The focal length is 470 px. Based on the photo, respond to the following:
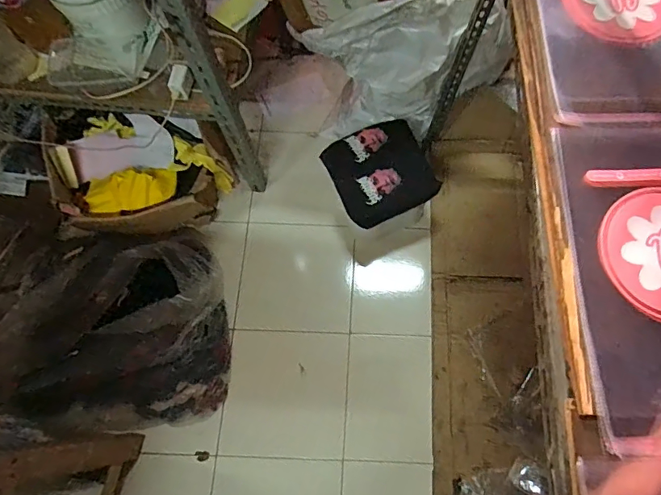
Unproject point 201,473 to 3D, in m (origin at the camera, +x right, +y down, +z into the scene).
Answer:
(-0.303, 0.538, 1.143)

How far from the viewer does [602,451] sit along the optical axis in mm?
453

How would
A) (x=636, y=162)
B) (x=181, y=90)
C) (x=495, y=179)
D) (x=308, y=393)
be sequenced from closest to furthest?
1. (x=636, y=162)
2. (x=181, y=90)
3. (x=308, y=393)
4. (x=495, y=179)

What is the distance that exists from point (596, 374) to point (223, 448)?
3.082 feet

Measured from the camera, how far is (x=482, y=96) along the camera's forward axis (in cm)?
130.1

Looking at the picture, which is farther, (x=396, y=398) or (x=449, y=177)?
(x=449, y=177)

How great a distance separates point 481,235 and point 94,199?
41.04 inches

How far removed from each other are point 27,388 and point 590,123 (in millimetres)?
1278

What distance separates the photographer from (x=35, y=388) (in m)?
1.158

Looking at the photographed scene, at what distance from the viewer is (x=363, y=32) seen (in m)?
0.991

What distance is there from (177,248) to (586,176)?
3.330ft

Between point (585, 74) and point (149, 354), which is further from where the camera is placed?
point (149, 354)

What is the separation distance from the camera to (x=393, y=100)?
3.679 feet

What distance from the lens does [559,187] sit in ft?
1.819

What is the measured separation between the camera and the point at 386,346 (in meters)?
1.205

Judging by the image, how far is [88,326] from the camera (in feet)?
3.979

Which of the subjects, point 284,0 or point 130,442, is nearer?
point 284,0

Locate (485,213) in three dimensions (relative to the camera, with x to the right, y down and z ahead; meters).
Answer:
(0.448, -0.099, 1.314)

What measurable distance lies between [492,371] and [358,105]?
818mm

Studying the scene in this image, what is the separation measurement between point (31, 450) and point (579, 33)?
106.2 cm

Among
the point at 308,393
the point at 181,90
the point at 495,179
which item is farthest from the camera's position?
the point at 495,179

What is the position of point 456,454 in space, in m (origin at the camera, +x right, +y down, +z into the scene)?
(0.304, 0.498, 1.101)

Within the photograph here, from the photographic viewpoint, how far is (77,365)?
3.930 ft
